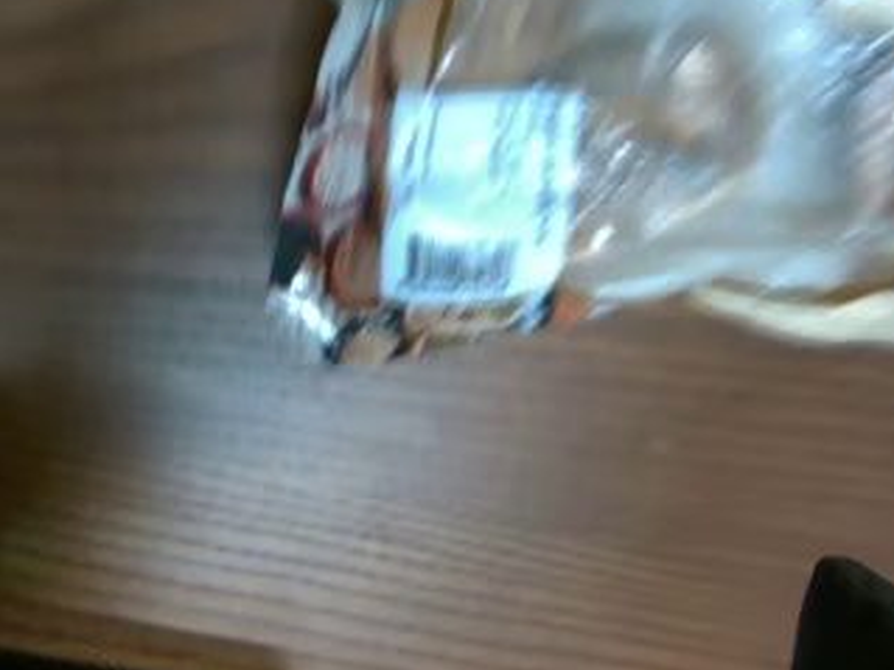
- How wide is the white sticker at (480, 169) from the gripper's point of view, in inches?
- 1.5 inches
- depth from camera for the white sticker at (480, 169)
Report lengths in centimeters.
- 18.9 centimeters
